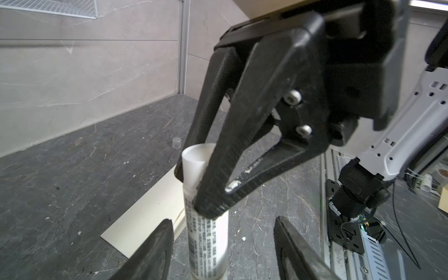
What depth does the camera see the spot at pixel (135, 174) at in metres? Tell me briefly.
0.414 m, roughly.

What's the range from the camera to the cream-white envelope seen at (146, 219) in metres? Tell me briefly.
It's 0.333 m away.

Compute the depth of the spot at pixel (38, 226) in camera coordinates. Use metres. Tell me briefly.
The spot at pixel (38, 226) sits about 0.292 m away.

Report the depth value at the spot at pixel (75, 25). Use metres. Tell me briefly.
Somewhere near 0.429 m.

